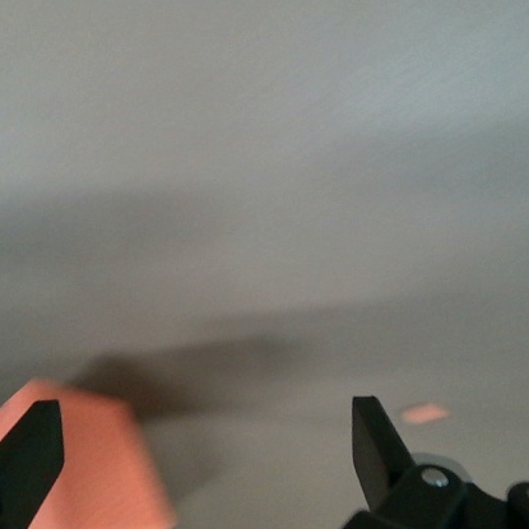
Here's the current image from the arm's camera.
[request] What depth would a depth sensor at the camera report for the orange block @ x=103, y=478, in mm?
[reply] 183 millimetres.
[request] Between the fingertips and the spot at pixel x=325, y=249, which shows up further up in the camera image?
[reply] The spot at pixel x=325, y=249.
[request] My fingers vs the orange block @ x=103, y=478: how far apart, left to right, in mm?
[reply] 40 millimetres left.
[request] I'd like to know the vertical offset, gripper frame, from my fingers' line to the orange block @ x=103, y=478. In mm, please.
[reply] 37 millimetres down.
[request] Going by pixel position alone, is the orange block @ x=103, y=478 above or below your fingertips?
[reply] Below.
